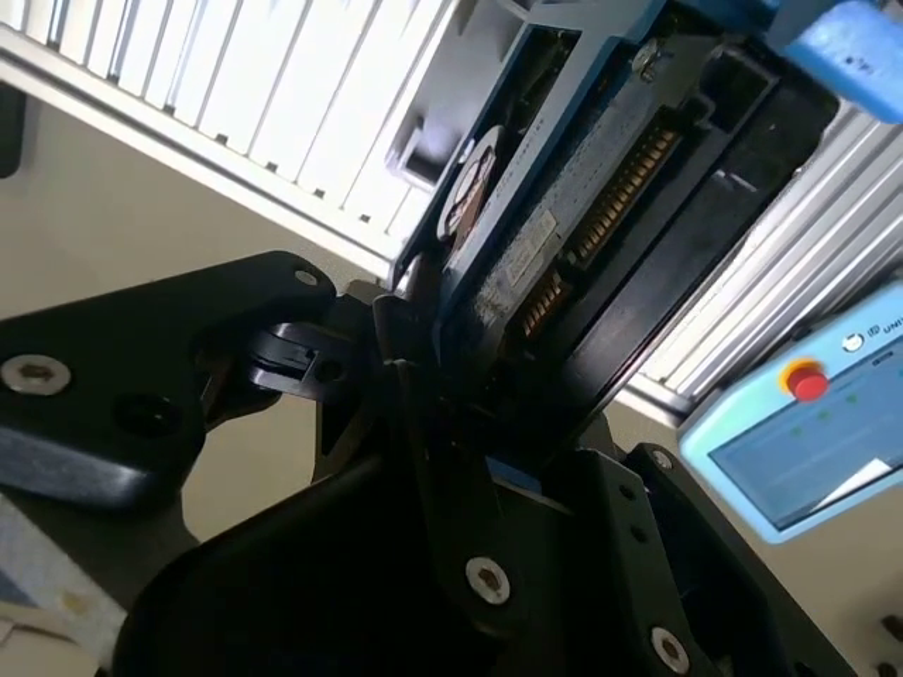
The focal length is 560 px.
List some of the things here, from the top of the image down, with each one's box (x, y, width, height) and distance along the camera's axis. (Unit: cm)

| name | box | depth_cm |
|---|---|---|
| ribbed aluminum plate | [0, 0, 457, 262] | 40.2 |
| ribbed aluminum plate | [619, 103, 284, 322] | 46.1 |

